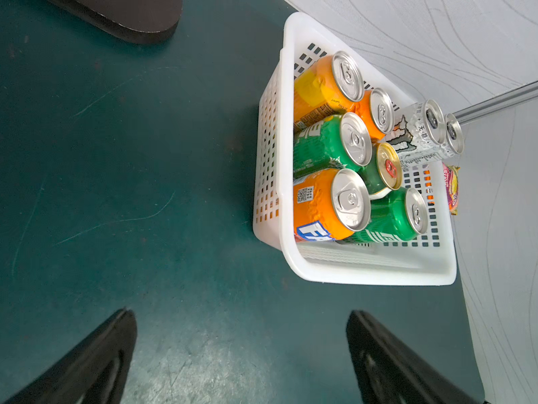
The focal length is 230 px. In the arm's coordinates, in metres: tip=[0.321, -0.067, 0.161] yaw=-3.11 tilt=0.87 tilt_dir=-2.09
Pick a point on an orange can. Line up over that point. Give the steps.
Orange can: pixel (329, 194)
Where the gripper would land: (161, 286)
Gap right in the picture ≈ 0.107 m
Gap up in the picture ≈ 0.073 m
Picture right, in the arm's axes = (cos(yaw), sin(yaw)) = (cos(-3.11), sin(-3.11)) = (-1.000, -0.032)
Picture up, in the arm's axes = (-sin(yaw), cos(yaw)) = (0.032, -1.000)
Move = gap right × picture right + gap up × picture up = 0.107 × (-1.000, -0.032) + 0.073 × (0.032, -1.000) = (-0.105, -0.076) m
Goal = tip + move = (0.321, -0.067) + (-0.105, -0.076) = (0.216, -0.143) m
Length of the move = √((-0.105)² + (-0.076)²) = 0.130 m
Lined up before moving (within 0.02 m)? 0.130 ≥ 0.02, so no
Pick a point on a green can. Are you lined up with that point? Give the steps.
Green can: pixel (331, 145)
Where the gripper would land: (161, 286)
Gap right in the picture ≈ 0.125 m
Gap up in the picture ≈ 0.122 m
Picture right, in the arm's axes = (cos(yaw), sin(yaw)) = (cos(-3.11), sin(-3.11)) = (-1.000, -0.032)
Picture up, in the arm's axes = (-sin(yaw), cos(yaw)) = (0.032, -1.000)
Move = gap right × picture right + gap up × picture up = 0.125 × (-1.000, -0.032) + 0.122 × (0.032, -1.000) = (-0.121, -0.126) m
Goal = tip + move = (0.321, -0.067) + (-0.121, -0.126) = (0.200, -0.193) m
Length of the move = √((-0.121)² + (-0.126)²) = 0.175 m
Lined up (within 0.02 m)? 0.175 ≥ 0.02, so no
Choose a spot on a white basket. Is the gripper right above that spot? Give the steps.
White basket: pixel (419, 261)
Where the gripper would land: (161, 286)
Gap right in the picture ≈ 0.379 m
Gap up in the picture ≈ 0.015 m
Picture right, in the arm's axes = (cos(yaw), sin(yaw)) = (cos(-3.11), sin(-3.11)) = (-1.000, -0.032)
Picture up, in the arm's axes = (-sin(yaw), cos(yaw)) = (0.032, -1.000)
Move = gap right × picture right + gap up × picture up = 0.379 × (-1.000, -0.032) + 0.015 × (0.032, -1.000) = (-0.379, -0.027) m
Goal = tip + move = (0.321, -0.067) + (-0.379, -0.027) = (-0.058, -0.094) m
Length of the move = √((-0.379)² + (-0.027)²) = 0.380 m
Lined up (within 0.02 m)? 0.380 ≥ 0.02, so no
